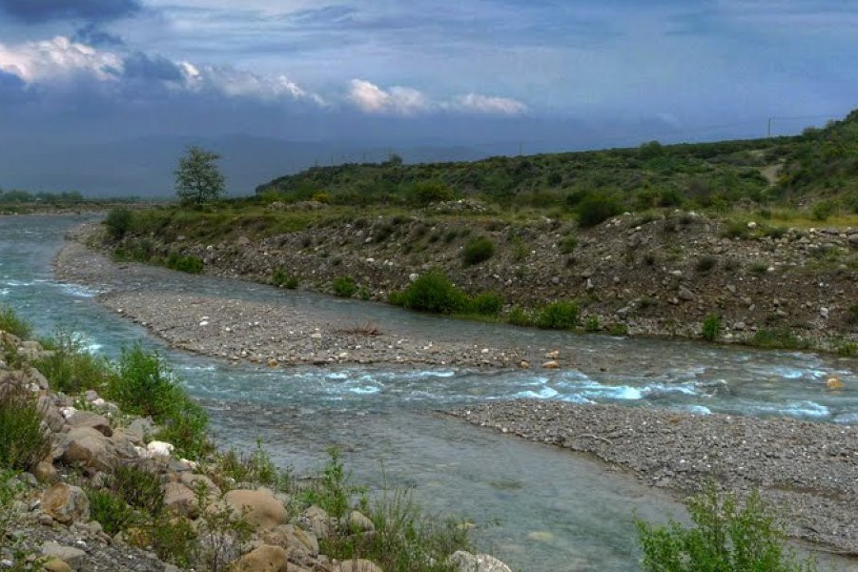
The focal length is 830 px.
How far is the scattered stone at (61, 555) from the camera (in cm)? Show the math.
Edges: (42, 543), (82, 563)
True size ≈ 31.1 cm
Size in the image = √((82 - 42)² + (563 - 543)²) = 45 px
Depth = focal length · true size / size in the image = 830 · 31.1 / 45 = 573.6 cm
